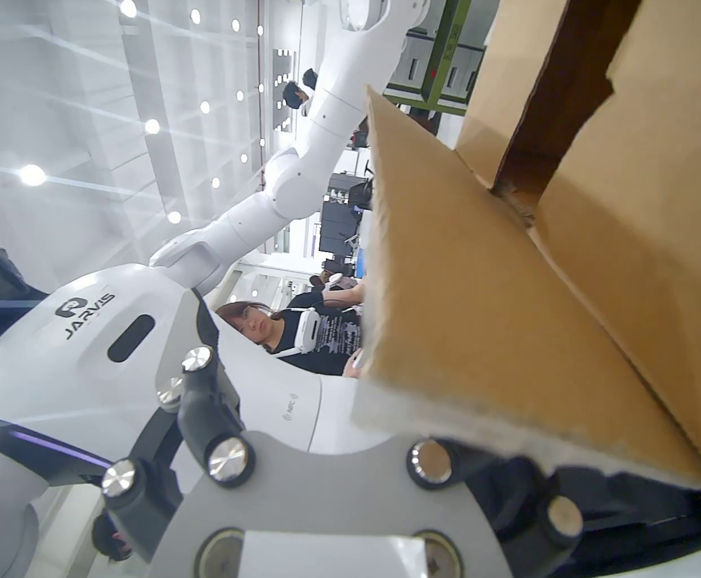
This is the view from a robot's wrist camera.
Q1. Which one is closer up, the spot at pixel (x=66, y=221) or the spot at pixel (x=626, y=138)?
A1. the spot at pixel (x=626, y=138)

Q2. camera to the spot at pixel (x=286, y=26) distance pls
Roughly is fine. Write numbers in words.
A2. four hundred ninety-four centimetres

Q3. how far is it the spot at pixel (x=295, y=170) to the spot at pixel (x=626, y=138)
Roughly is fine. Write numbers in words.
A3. forty-one centimetres

